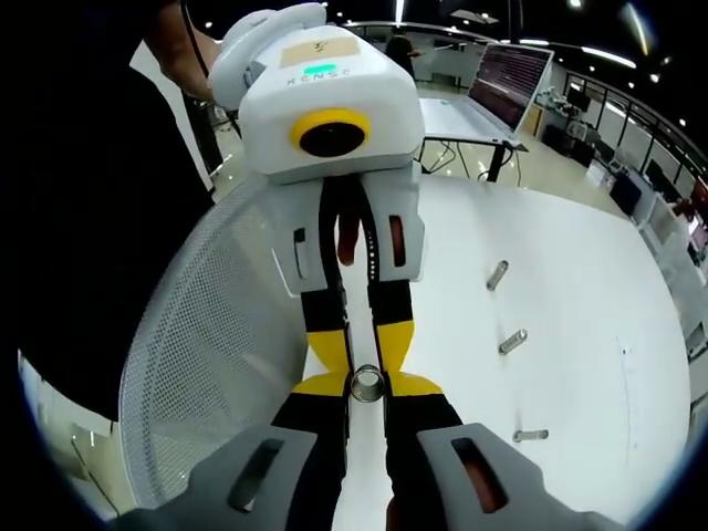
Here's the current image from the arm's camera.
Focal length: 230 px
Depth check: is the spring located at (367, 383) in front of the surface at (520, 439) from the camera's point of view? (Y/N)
Y
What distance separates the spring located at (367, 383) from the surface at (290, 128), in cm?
11.9 centimetres
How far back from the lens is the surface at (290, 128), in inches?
2.5 inches
